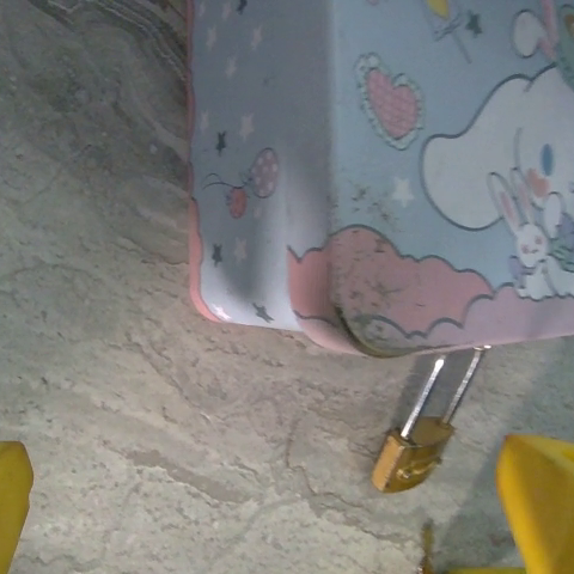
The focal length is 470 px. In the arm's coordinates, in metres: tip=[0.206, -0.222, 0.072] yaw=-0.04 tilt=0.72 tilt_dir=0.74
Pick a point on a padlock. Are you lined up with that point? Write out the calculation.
Padlock: at (413, 447)
Where the gripper would land if it went straight down: (156, 407)
Gap right in the picture ≈ 0.091 m
Gap up in the picture ≈ -0.021 m
Picture right, in the arm's axes = (cos(yaw), sin(yaw)) = (cos(-0.04), sin(-0.04)) = (0.999, -0.040)
Picture up, in the arm's axes = (-sin(yaw), cos(yaw)) = (0.040, 0.999)
Move = gap right · picture right + gap up · picture up = 0.091 · (0.999, -0.040) + (-0.021) · (0.040, 0.999) = (0.090, -0.025) m
New position = tip + move = (0.206, -0.222) + (0.090, -0.025) = (0.296, -0.247) m
Length of the move = √(0.090² + (-0.025)²) = 0.093 m
Lined up (within 0.02 m)? 0.093 ≥ 0.02, so no
